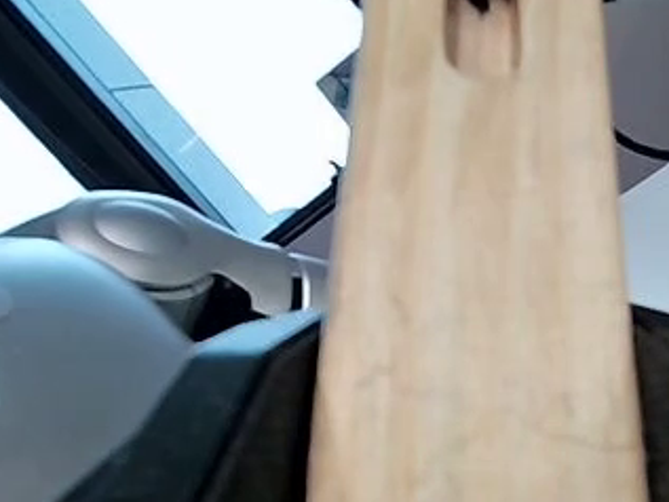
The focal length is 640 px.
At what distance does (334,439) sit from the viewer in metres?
0.072

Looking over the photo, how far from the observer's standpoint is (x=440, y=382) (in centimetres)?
7.2

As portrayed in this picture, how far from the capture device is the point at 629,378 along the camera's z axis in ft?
0.224

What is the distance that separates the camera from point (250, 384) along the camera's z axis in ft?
0.223

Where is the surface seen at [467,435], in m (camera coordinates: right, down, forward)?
(0.015, 0.021, 0.069)

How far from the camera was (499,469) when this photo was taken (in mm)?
66

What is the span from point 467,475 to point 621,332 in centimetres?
2.5

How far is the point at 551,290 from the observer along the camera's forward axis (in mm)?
75

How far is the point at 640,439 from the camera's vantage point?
0.214ft

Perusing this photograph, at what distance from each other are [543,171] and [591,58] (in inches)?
0.80

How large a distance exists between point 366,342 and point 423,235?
0.016 m

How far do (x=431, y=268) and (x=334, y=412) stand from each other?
21 mm

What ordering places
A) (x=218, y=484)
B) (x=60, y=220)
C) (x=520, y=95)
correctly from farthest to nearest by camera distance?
(x=60, y=220) > (x=520, y=95) > (x=218, y=484)

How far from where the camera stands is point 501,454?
0.067 m

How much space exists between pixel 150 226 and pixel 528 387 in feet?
0.807

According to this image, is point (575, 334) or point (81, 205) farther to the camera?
point (81, 205)

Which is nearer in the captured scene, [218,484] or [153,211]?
[218,484]

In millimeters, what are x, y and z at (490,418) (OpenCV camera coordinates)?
(17, 19, 69)

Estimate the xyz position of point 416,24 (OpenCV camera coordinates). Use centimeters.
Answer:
(1.3, -3.4, 9.8)

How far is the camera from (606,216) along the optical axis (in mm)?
79

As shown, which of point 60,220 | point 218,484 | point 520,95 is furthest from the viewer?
point 60,220

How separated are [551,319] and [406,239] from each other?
0.070ft
